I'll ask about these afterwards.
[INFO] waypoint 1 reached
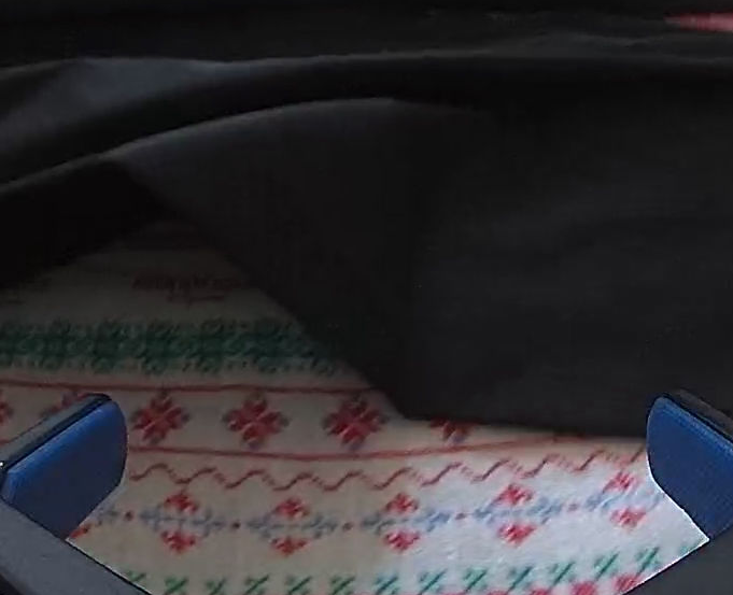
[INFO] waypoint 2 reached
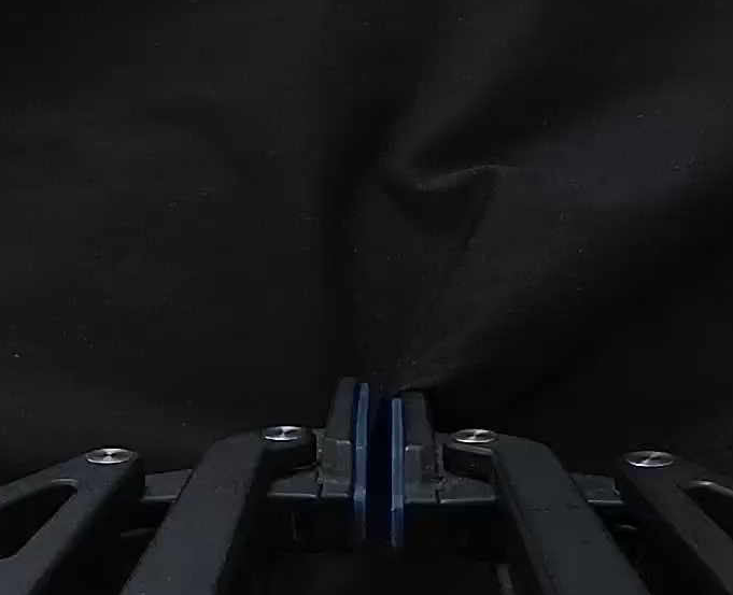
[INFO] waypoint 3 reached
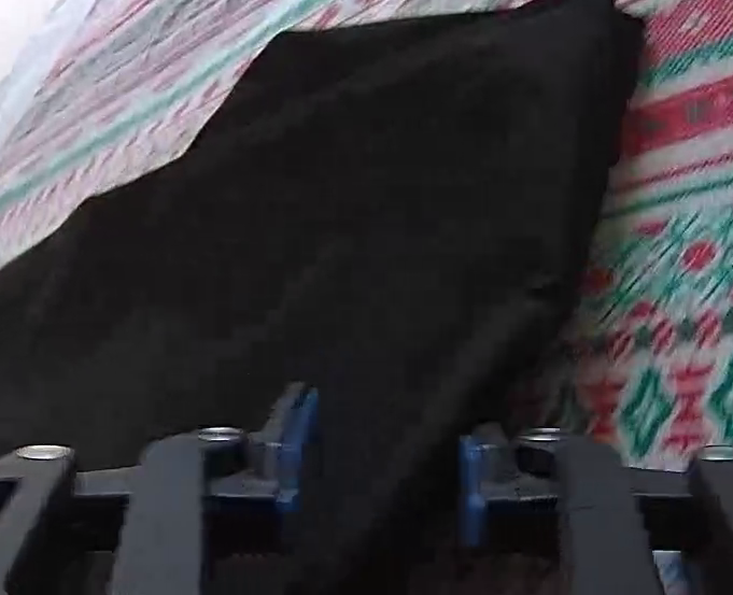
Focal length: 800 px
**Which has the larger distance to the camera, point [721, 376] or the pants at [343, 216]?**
the pants at [343, 216]

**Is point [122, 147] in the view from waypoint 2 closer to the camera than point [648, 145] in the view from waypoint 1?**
yes

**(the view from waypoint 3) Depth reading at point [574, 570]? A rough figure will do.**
68 millimetres

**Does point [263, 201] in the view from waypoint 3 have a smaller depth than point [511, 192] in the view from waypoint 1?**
yes

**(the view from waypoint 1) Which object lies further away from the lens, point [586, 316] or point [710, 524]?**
point [586, 316]

